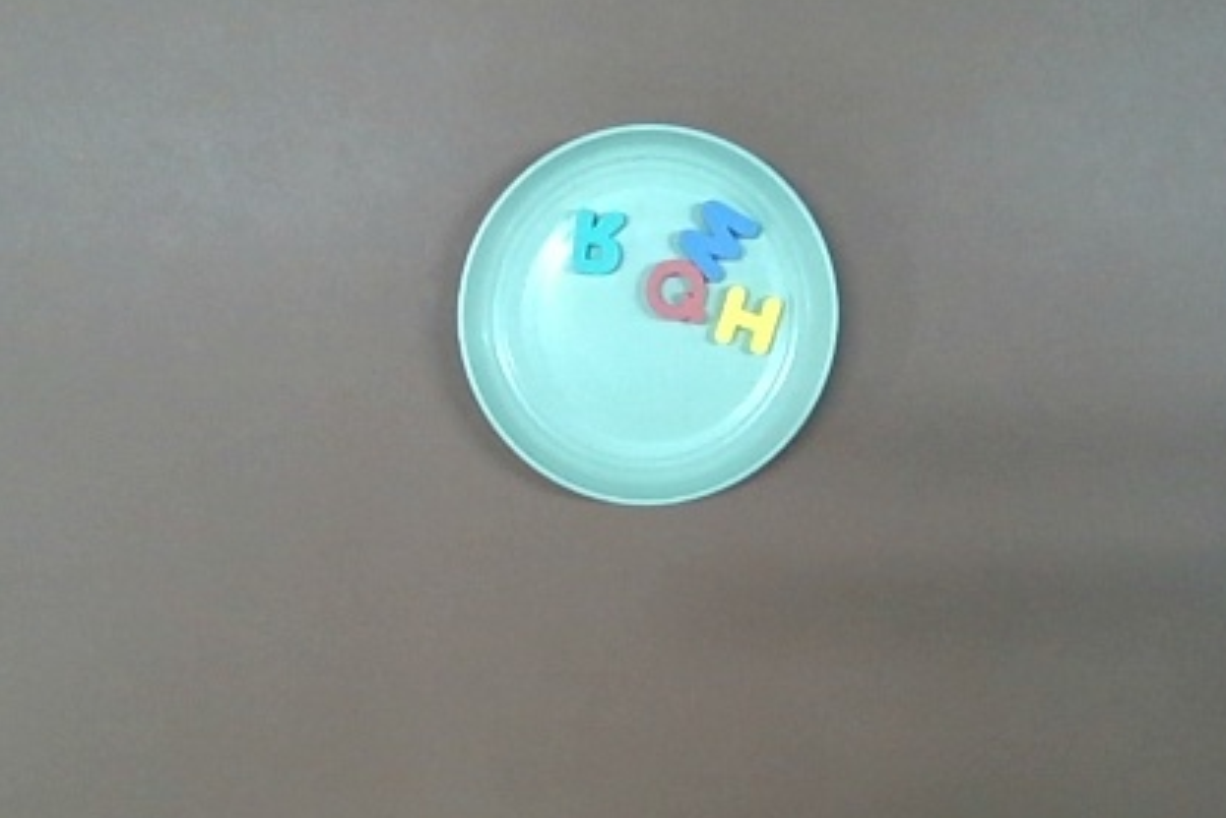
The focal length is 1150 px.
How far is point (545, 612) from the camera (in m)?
0.66
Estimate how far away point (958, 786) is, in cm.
67.2
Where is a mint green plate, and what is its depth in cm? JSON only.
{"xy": [630, 403], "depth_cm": 63.1}
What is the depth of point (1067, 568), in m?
0.65
